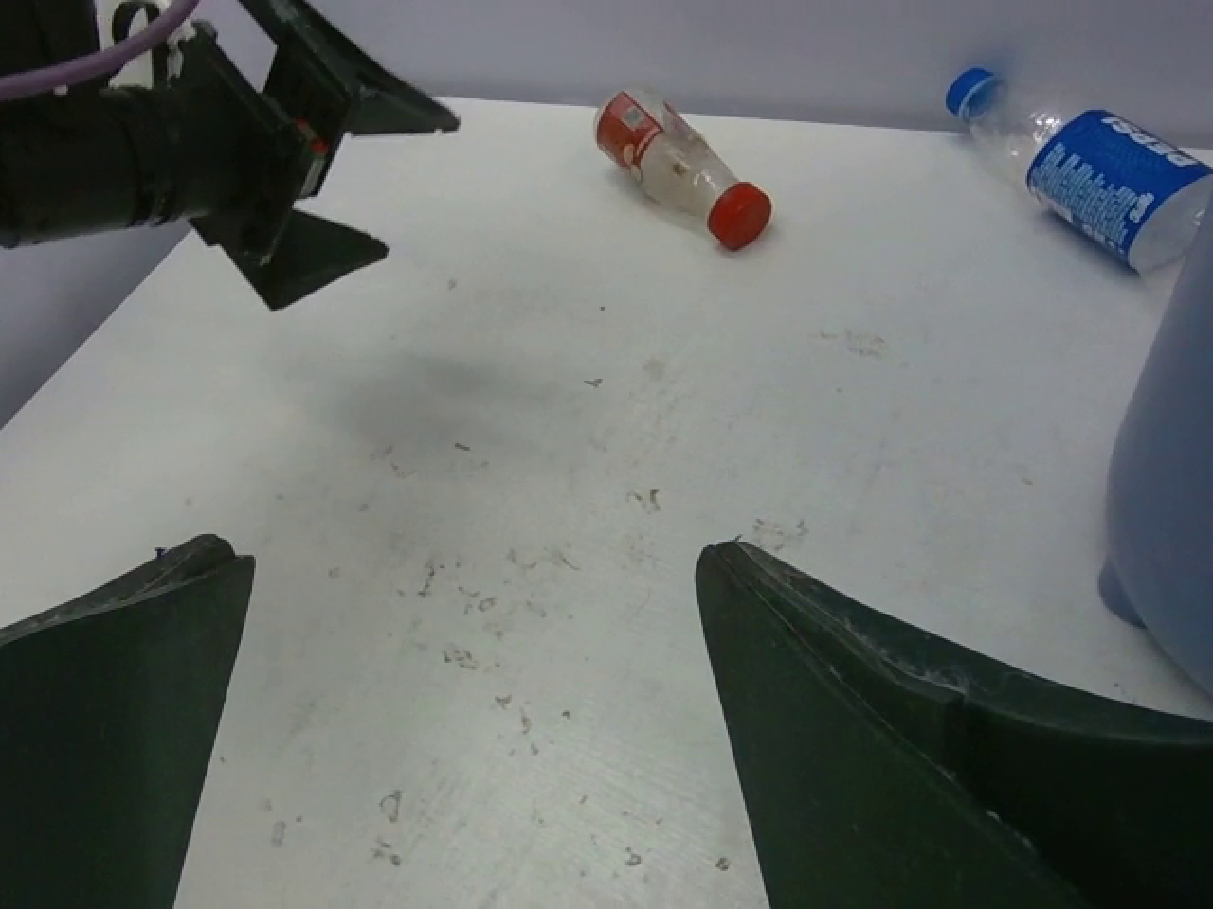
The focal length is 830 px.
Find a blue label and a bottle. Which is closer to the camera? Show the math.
Blue label: pixel (1109, 171), depth ≈ 43.5 cm
Bottle: pixel (645, 137), depth ≈ 56.4 cm
Compare the depths: 43.5 < 56.4
Closer: blue label
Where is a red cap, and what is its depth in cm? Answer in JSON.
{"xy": [742, 213], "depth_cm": 52.9}
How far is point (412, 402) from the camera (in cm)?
55.4
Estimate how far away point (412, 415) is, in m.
0.546
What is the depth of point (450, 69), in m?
0.759
